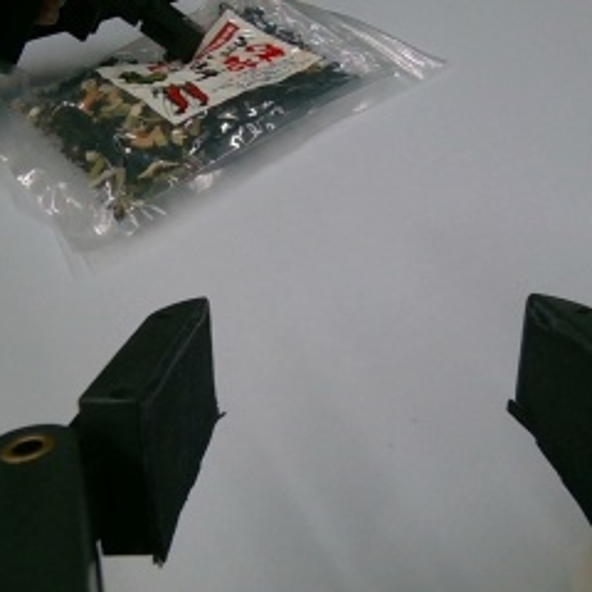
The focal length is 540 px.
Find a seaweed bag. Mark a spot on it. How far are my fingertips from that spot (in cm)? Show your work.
Where the fingertips would meet: pixel (364, 337), depth ≈ 11.2 cm
Seaweed bag: pixel (122, 139), depth ≈ 31.2 cm
Forward = object depth - fingertip depth = 31.2 - 11.2 = 20.0 cm
Right of the fingertips ≈ -12.5 cm
Down from the fingertips ≈ -10.1 cm
Straight-line distance = √(forward² + right² + down²) = √(20.0² + (-12.5)² + (-10.1)²) = 25.7 cm
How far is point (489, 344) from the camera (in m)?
0.22
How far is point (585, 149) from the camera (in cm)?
30.1
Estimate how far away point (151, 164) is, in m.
0.30
